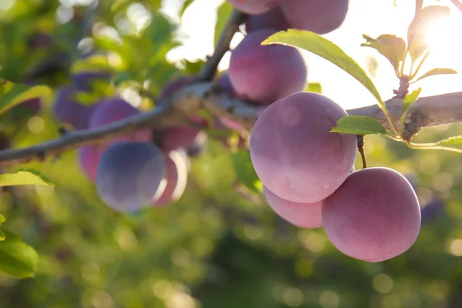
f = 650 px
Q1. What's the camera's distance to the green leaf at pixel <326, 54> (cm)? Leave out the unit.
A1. 29.3

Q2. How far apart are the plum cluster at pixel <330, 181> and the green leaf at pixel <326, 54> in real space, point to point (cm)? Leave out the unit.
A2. 6.0

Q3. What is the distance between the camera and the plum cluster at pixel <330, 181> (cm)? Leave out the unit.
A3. 30.6

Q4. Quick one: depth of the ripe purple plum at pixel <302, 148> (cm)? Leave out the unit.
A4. 30.1

